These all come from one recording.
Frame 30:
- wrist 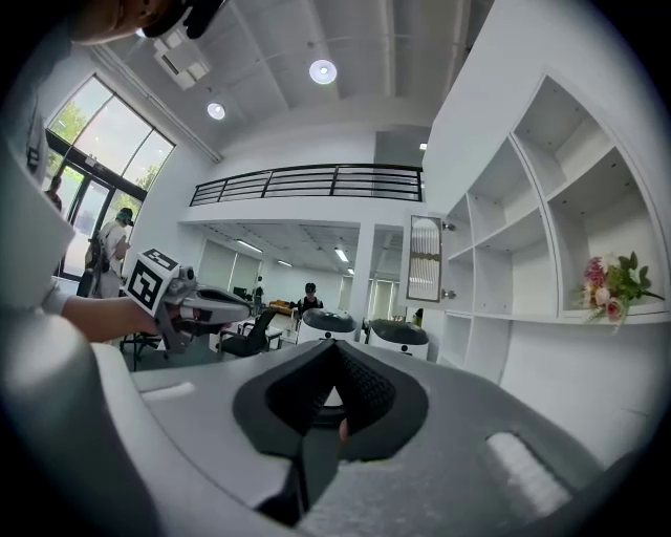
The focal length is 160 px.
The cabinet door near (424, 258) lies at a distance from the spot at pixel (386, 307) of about 5.3 m.
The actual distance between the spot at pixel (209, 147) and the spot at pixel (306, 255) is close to 4.6 m.
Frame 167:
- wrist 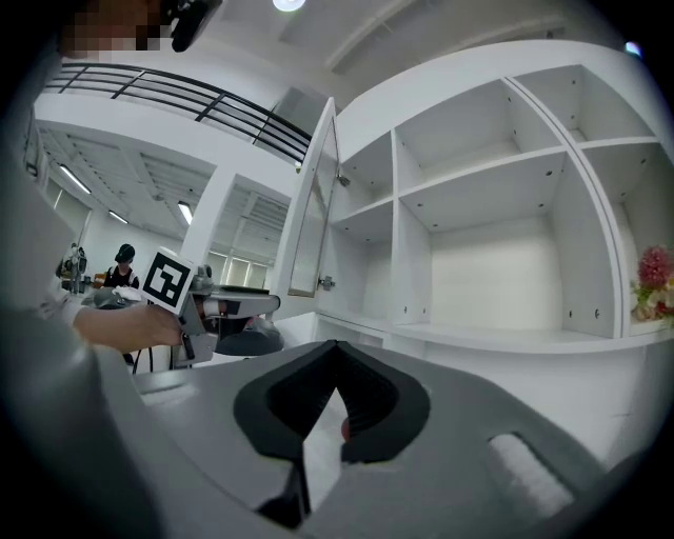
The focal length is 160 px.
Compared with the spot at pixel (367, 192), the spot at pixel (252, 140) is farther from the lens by 0.8 m.
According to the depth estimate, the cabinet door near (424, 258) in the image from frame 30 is 0.9 m from the camera.
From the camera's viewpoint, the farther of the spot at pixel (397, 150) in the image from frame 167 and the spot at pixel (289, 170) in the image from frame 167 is the spot at pixel (289, 170) in the image from frame 167.
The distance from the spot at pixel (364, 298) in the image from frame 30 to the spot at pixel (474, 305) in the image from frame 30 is 1.5 m.
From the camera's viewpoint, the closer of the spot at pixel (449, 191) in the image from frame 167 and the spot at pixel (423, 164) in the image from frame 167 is the spot at pixel (449, 191) in the image from frame 167.
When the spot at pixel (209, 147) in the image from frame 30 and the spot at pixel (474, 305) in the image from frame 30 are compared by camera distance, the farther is the spot at pixel (209, 147) in the image from frame 30.
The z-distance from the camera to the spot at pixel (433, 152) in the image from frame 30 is 1.7 m.
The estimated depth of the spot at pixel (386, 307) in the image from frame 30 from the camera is 5.7 m.
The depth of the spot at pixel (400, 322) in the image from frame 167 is 0.3 m.
